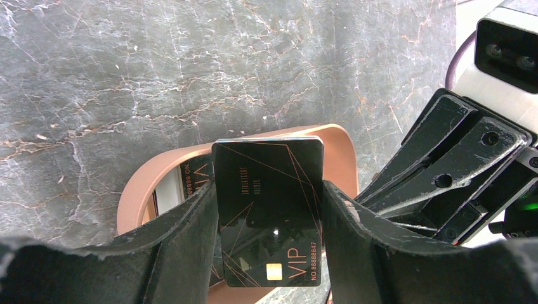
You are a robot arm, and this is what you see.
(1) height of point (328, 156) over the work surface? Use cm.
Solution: 1.9 centimetres
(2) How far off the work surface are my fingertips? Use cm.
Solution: 6.0 centimetres
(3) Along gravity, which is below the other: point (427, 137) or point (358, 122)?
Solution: point (358, 122)
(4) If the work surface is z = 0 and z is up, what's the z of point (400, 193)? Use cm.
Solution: 10.5 centimetres
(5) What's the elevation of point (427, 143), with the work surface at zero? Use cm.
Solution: 11.5 centimetres
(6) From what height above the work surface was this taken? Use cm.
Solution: 16.8 centimetres
